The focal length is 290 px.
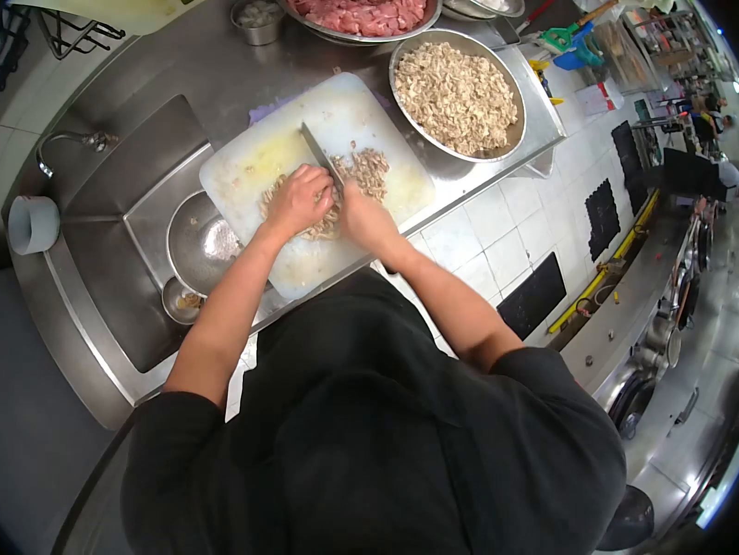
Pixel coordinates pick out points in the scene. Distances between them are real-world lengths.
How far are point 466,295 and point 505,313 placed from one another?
1.49m

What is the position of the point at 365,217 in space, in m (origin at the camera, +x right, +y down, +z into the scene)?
(-0.006, -0.097, 0.454)

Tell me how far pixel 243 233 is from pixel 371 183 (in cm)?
26.8

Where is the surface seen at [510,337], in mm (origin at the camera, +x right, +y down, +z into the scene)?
(200, 85, 361)

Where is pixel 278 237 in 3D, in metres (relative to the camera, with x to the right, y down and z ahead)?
(-0.151, -0.067, 0.454)

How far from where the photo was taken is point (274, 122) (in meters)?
0.48

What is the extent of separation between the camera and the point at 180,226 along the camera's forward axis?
0.72 meters

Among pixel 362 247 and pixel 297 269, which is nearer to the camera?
pixel 362 247

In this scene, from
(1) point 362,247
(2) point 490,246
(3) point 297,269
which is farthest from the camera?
(2) point 490,246

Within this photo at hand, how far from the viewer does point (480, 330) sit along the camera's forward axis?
37.5 centimetres

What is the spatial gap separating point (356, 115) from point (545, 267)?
5.749 feet

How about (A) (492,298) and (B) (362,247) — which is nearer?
(B) (362,247)

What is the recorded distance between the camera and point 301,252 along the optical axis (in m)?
0.54

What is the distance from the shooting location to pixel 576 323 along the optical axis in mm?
1919

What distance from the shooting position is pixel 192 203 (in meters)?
0.72

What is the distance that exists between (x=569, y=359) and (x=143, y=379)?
1.80m

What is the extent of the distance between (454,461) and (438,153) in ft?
1.97

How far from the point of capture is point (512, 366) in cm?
27.9

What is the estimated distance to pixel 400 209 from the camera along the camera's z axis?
22.37 inches

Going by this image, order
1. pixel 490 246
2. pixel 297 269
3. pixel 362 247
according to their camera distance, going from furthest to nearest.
1. pixel 490 246
2. pixel 297 269
3. pixel 362 247

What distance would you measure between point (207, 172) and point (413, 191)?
42.5 cm

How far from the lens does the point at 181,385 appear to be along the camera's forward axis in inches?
10.11
